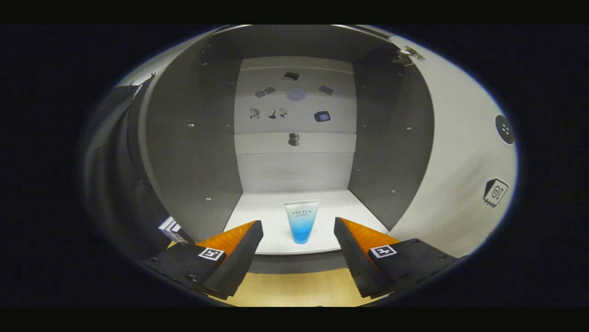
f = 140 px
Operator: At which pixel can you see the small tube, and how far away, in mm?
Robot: (x=302, y=221), 236 mm
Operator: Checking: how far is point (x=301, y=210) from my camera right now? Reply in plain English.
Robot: The range from the camera to point (x=301, y=210) is 235 mm.
